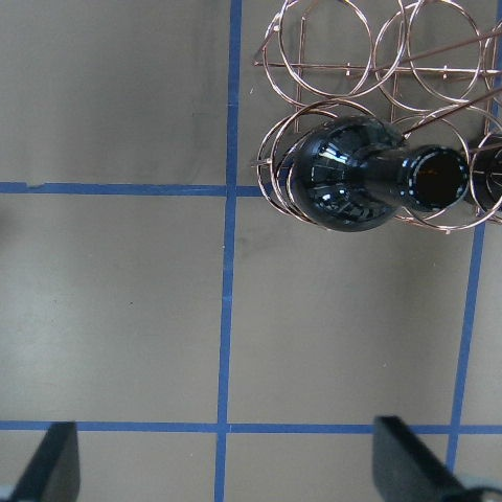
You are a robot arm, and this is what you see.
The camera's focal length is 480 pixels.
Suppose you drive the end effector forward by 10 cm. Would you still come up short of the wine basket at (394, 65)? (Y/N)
Y.
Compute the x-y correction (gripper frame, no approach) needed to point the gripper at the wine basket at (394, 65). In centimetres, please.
13.5 cm right, 17.2 cm up.
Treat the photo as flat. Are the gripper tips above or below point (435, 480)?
Above.
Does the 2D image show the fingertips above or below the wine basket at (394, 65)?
Below.
